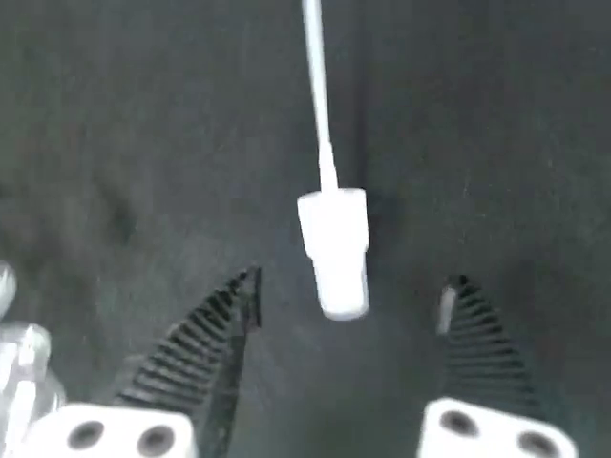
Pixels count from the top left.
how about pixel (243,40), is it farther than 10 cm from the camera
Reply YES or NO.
YES

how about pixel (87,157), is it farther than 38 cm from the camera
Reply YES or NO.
NO

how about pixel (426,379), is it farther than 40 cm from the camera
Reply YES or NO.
NO

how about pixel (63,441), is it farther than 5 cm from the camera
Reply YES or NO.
YES

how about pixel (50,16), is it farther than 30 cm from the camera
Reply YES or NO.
NO

